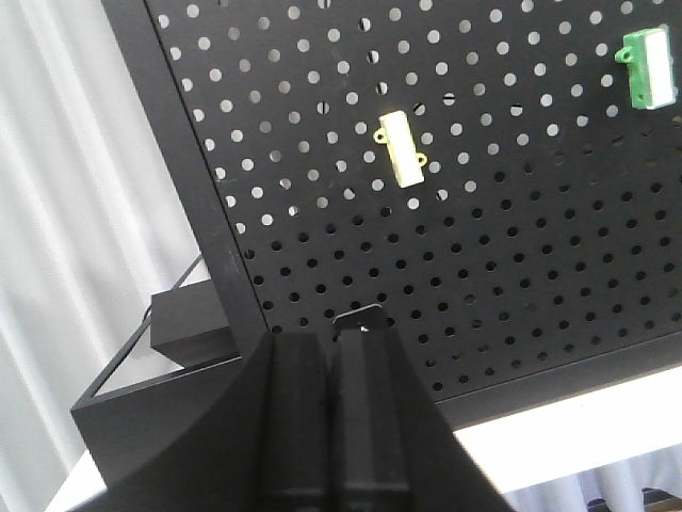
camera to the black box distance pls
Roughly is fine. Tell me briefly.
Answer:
34 cm or so.
